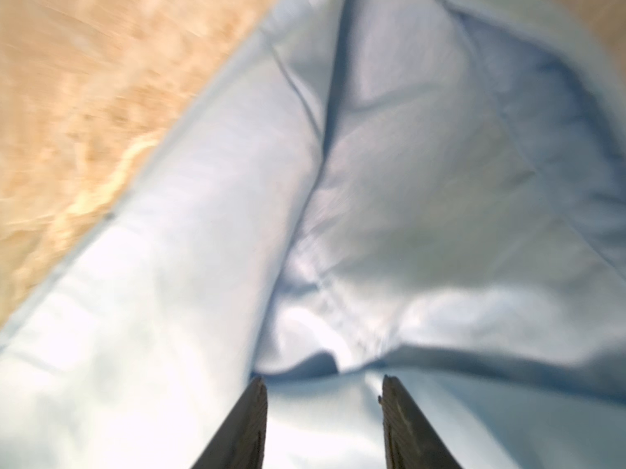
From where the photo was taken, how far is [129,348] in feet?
0.631

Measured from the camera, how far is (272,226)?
151mm

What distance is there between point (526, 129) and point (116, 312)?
0.831 feet

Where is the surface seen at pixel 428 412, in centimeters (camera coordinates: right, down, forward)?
(5.8, 8.4, 13.7)

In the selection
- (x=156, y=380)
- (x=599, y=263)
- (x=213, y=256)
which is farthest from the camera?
(x=156, y=380)

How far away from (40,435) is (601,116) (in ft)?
1.342

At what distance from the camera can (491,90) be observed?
115mm

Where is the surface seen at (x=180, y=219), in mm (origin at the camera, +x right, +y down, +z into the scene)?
(-78, -8, 168)

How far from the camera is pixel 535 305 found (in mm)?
121

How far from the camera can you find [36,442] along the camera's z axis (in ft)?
0.773

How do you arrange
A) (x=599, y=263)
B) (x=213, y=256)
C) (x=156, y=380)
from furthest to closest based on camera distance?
(x=156, y=380)
(x=213, y=256)
(x=599, y=263)

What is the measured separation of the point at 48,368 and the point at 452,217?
30.3cm

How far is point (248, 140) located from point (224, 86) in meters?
0.030

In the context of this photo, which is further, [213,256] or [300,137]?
[213,256]

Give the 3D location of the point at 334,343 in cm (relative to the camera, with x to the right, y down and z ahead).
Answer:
(1.2, 5.5, 14.9)

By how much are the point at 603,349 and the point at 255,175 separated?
17.6cm

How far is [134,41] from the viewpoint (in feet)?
0.532

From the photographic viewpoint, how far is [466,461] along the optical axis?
0.132 metres

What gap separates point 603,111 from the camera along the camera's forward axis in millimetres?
105

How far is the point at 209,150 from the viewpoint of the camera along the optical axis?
15.7cm

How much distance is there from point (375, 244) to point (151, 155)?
0.141 m

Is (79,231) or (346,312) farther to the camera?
(79,231)
